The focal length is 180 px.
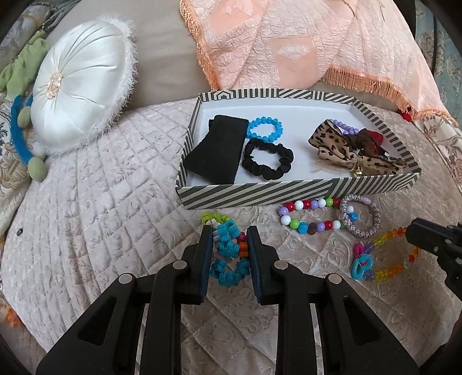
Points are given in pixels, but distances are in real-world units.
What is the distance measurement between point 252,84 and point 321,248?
0.370m

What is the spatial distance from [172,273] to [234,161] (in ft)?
0.453

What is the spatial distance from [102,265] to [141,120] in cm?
30.6

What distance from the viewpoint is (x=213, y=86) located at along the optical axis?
387 mm

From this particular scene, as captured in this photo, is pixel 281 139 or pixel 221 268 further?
pixel 281 139

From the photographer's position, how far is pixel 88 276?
5.00 inches

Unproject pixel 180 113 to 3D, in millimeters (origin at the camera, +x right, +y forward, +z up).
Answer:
(-101, 333, 150)

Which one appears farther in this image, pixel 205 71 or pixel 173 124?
pixel 205 71

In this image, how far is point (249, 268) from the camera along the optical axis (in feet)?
0.324

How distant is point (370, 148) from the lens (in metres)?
0.182

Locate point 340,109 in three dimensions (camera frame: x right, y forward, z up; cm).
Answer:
(23.5, 30.6, 16.8)

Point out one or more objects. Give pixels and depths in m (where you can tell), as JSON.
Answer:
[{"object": "teal coil bracelet", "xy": [228, 255]}, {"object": "quilted bed", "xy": [114, 188], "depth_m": 0.213}]

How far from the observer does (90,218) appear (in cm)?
18.0

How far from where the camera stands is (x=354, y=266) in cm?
12.1

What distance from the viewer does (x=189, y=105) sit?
1.186ft

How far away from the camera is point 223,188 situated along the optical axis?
15.2 cm

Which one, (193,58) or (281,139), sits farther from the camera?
(193,58)

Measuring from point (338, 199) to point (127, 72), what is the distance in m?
0.438
